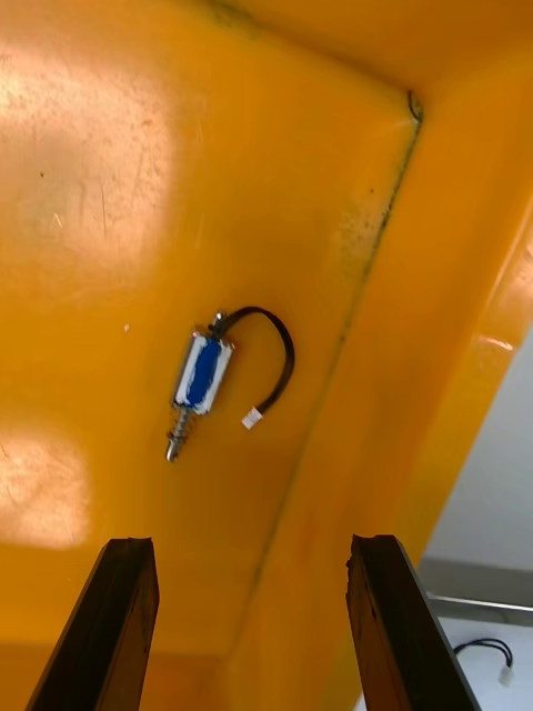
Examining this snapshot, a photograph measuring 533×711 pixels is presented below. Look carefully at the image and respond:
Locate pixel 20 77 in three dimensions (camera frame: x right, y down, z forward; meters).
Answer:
(-0.076, -0.086, 0.139)

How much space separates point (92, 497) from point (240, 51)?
178 millimetres

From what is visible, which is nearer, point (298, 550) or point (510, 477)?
point (298, 550)

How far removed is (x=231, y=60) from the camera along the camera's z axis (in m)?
0.147

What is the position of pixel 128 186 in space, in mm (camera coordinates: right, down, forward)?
(-45, -56, 153)

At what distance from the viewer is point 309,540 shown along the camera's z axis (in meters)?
0.172

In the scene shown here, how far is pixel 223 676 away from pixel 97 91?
0.843 feet

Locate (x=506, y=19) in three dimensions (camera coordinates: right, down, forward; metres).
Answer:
(0.067, -0.087, 0.116)

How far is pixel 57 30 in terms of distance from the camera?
0.137 meters

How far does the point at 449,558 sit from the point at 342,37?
24.0 centimetres

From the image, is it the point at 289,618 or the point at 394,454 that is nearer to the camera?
the point at 394,454

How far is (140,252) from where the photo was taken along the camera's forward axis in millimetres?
159

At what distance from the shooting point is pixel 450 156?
143mm

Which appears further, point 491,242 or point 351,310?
point 351,310

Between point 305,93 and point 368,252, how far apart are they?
0.204 feet

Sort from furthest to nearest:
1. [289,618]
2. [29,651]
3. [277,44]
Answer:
[29,651]
[289,618]
[277,44]

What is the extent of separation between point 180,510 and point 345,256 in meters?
0.128

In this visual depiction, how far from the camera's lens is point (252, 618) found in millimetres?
205

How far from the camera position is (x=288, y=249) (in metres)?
0.168

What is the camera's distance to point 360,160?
0.163m

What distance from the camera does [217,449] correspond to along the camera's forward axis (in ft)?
0.607

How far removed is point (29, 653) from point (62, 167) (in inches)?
8.18

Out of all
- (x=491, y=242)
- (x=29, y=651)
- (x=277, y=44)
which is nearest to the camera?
(x=491, y=242)
